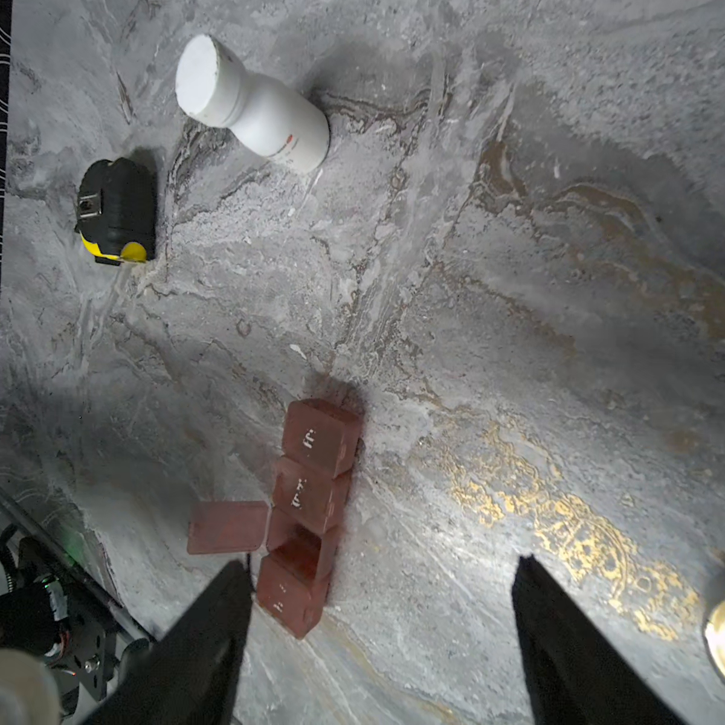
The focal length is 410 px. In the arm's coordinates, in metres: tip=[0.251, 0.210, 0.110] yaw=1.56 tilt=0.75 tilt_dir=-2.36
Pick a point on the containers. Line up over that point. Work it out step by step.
Containers: pixel (312, 496)
Where the gripper would land: (503, 480)
Gap right in the picture ~ -0.091 m
Gap up in the picture ~ -0.015 m
Picture right, in the arm's axes = (cos(yaw), sin(yaw)) = (cos(1.56), sin(1.56)) = (0.011, 1.000)
Picture up, in the arm's axes = (-sin(yaw), cos(yaw)) = (-1.000, 0.011)
Move = gap right * picture right + gap up * picture up = -0.091 * (0.011, 1.000) + (-0.015) * (-1.000, 0.011) = (0.014, -0.091) m
Goal = tip + move = (0.251, 0.210) + (0.014, -0.091) = (0.265, 0.119) m
Length of the move = sqrt(0.014**2 + (-0.091)**2) = 0.092 m
Already lined up (within 0.02 m)? 0.092 >= 0.02, so no
